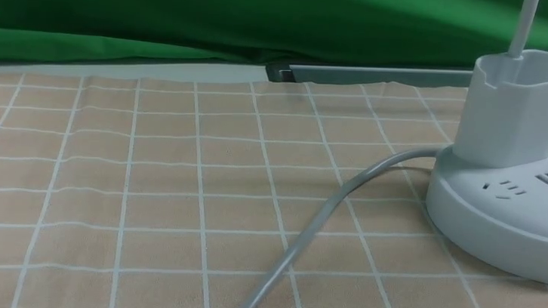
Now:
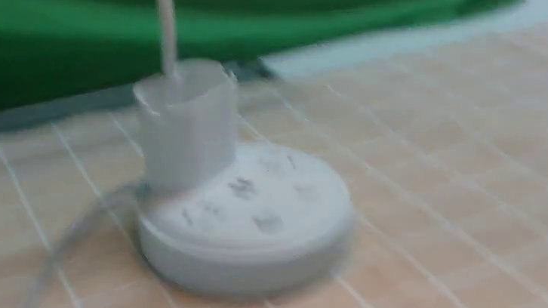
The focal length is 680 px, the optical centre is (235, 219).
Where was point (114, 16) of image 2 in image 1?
[445, 1]
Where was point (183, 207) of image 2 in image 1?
[484, 180]
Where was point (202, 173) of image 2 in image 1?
[514, 149]
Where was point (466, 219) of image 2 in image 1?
out of view
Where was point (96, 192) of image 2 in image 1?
[392, 150]
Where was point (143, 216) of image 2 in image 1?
[441, 177]
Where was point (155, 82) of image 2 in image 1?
[498, 59]
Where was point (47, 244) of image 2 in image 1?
[340, 180]
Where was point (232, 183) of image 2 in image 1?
[541, 175]
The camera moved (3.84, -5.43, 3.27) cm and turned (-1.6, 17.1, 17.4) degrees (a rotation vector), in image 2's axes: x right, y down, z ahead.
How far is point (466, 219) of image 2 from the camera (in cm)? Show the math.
In image 1: out of view, so can't triangulate
Depth ≈ 43.3 cm
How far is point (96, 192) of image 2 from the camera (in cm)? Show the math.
In image 1: (392, 150)
Lens distortion: small
With the camera's turn undone = (392, 150) rotated by (1.6, -17.1, -17.4) degrees = (159, 120)
Disparity in y = 120 - 192 = -72 px
Pixels from centre = 120 - 219 = -99 px
Depth = (focal length · move down - pixels from centre · move ahead) / disparity = (680 · (-5.43) - (-99) · 3.27) / (-72) = (-3692.4 - (-323.73)) / (-72) = -3368.67 / (-72) = 46.8 cm
